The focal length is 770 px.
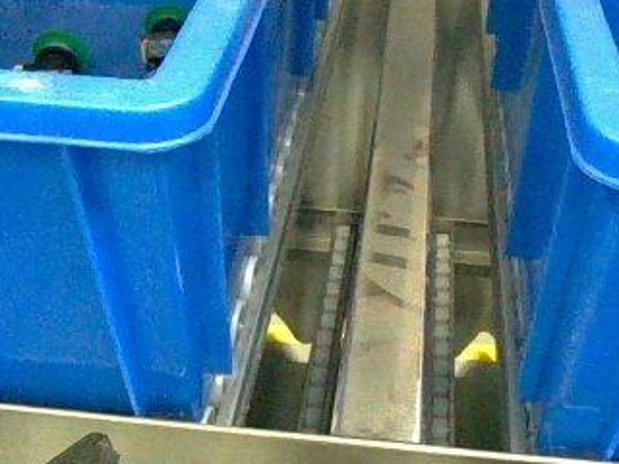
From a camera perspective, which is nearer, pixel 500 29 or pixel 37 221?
pixel 37 221

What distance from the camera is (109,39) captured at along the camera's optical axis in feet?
2.027

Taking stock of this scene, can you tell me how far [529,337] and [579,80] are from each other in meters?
0.118

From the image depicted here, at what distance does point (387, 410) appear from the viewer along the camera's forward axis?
0.313 meters

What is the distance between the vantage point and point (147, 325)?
0.289 m

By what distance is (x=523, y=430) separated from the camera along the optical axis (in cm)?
32.4

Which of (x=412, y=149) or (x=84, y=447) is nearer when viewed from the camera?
(x=84, y=447)

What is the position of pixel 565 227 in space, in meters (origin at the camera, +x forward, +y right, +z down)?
(0.257, 0.087, -0.002)

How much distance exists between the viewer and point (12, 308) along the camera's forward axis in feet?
0.961

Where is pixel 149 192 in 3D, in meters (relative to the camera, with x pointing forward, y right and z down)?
(0.244, -0.049, -0.012)

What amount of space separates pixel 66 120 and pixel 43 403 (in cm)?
15.9

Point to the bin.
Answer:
[35, 120]

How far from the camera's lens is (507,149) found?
18.26 inches

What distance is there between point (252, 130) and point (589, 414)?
19.2 centimetres

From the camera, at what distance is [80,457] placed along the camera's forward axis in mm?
94

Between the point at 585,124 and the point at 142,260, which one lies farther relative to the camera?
the point at 142,260

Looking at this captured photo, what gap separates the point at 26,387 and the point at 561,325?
220 millimetres

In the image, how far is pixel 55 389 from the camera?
12.73 inches
